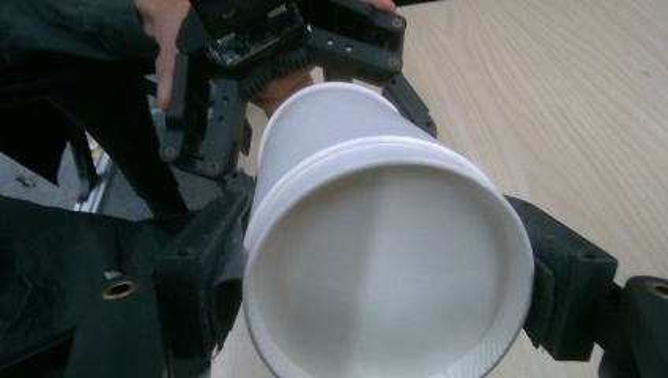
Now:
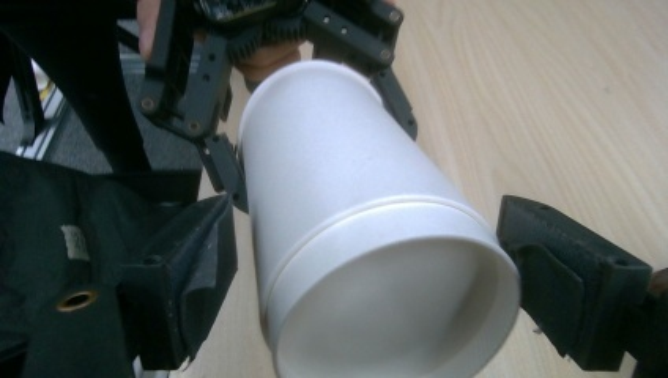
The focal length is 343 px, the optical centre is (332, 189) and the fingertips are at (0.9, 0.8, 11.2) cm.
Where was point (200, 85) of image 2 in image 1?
[217, 127]
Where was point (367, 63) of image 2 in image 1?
[377, 74]
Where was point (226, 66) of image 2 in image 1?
[239, 105]
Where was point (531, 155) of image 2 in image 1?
[568, 151]
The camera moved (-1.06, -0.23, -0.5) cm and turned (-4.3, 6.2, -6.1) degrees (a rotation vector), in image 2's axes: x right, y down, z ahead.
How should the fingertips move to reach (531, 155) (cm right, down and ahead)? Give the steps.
Same point in image 1: (568, 151)
Lens distortion: small
Corrected for the turn = (568, 151) rotated by (4.3, -6.2, 6.1) degrees = (522, 150)
Shift in x = 522 - 531 = -9 px, too small to triangulate
Estimated depth ≈ 29.6 cm
Right of the camera ≈ 17.4 cm
Down from the camera ≈ -3.0 cm
Offset = (right, down, depth) - fingertips = (17.4, -3.0, 29.6) - (0.9, 0.8, 11.2) = (16.5, -3.8, 18.4) cm
Between the fingers? no
